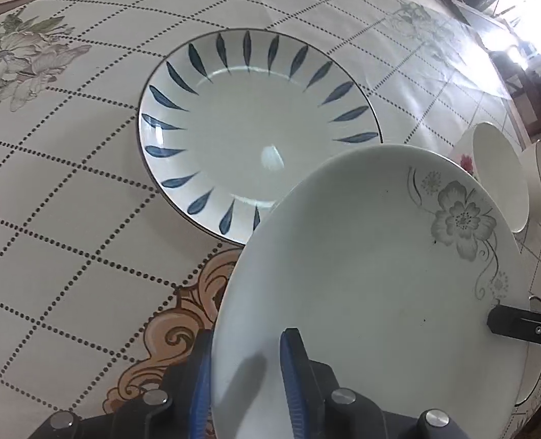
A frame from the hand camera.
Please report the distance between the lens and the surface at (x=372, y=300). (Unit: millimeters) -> 154 mm.
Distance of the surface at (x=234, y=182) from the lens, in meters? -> 0.224 m.
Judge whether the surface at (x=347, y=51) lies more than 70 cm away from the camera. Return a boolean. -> False
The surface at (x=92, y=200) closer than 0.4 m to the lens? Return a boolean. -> True
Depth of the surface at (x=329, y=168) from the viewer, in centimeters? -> 13.3 cm.
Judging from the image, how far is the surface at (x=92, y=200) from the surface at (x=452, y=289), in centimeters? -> 24.6 cm.
